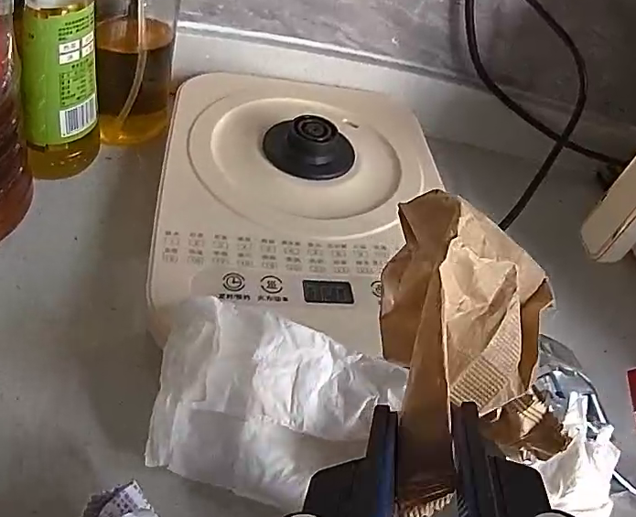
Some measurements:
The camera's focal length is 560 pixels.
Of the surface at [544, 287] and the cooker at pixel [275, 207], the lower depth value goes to the surface at [544, 287].
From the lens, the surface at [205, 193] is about 288 mm away.
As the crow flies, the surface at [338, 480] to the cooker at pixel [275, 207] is 210 mm.
